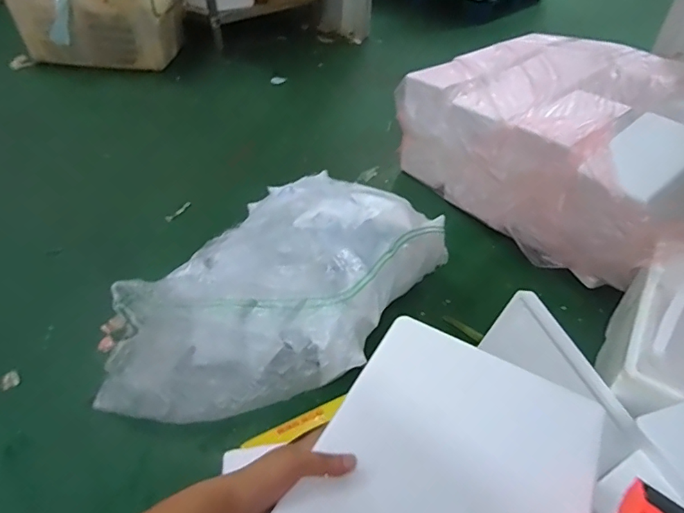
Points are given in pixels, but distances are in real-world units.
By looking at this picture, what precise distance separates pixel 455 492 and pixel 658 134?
3.374 feet

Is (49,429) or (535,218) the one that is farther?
(535,218)

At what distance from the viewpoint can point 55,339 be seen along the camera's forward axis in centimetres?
118.1

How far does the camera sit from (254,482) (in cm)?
43.9

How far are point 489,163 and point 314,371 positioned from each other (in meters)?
0.752

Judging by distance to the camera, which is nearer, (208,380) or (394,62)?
(208,380)

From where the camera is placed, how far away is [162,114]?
7.875 ft

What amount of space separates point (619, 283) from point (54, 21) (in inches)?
95.00

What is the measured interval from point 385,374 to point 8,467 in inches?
32.69

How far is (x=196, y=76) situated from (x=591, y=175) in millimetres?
1994

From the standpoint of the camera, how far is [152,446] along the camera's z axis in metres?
0.978

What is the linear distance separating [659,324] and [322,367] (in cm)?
66.5

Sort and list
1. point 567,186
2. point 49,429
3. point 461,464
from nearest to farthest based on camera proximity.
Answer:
point 461,464
point 49,429
point 567,186

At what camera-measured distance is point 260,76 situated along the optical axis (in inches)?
93.76

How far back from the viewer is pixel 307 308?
3.506 feet

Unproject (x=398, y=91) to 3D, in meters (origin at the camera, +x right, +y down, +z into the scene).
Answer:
(0.187, -0.541, 1.573)

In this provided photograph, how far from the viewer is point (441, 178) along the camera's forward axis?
1.624m

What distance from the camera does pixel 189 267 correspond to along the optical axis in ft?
3.878

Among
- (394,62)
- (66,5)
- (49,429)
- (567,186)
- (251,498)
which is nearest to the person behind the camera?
(251,498)

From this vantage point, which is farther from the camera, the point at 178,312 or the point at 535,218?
the point at 535,218

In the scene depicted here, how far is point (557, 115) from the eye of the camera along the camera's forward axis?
1242 mm

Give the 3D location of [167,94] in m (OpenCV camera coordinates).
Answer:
(-0.845, -0.786, 2.386)

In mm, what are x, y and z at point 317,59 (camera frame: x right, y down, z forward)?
(-128, -1058, 2599)
